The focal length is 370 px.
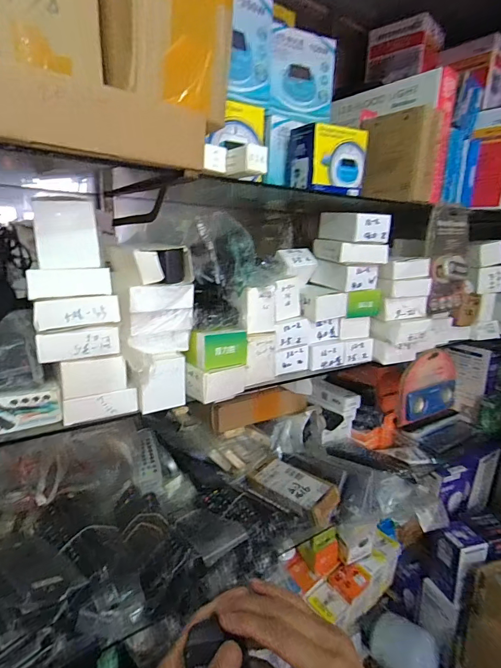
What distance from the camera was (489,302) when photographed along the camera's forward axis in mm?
844

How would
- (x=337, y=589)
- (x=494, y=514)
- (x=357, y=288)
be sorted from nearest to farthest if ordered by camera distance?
(x=357, y=288)
(x=337, y=589)
(x=494, y=514)

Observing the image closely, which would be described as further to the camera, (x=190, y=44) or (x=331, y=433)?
(x=331, y=433)

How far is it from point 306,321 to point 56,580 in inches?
17.50

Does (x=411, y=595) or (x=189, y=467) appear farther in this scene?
(x=411, y=595)

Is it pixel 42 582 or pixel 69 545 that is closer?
pixel 42 582

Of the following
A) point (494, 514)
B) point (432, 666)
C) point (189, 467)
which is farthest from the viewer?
point (494, 514)

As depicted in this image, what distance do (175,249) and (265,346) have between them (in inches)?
7.28

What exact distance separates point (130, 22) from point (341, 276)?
40.9 centimetres

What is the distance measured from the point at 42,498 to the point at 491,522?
1.055 metres

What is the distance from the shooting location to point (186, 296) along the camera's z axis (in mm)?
444

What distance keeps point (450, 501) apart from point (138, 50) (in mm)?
1147

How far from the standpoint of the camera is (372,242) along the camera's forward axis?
569 millimetres

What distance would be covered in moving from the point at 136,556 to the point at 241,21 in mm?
723

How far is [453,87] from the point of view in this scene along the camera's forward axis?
23.42 inches

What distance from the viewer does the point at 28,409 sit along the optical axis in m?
0.382

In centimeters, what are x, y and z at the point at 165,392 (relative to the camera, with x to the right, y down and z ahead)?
(-10.1, 6.9, 43.9)

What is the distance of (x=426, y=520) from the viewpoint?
62.7 cm

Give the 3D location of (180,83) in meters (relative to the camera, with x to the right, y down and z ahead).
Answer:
(-0.067, -0.240, 0.352)

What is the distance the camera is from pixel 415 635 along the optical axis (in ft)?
3.025

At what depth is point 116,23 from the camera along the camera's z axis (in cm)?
33.0

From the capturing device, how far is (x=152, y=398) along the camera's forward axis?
43.0 centimetres

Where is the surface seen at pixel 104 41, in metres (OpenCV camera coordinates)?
(-0.138, -0.277, 0.348)
